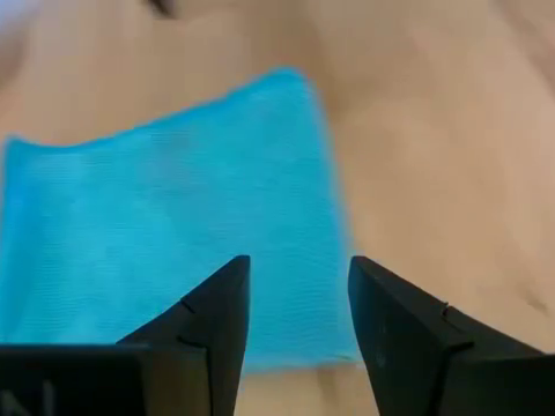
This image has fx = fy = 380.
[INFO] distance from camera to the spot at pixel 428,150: 191 mm
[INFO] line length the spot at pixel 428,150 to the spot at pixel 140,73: 206 mm
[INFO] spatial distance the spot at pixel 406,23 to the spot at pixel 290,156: 112 mm
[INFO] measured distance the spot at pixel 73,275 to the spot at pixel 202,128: 114 mm
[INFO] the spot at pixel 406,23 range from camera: 229 mm
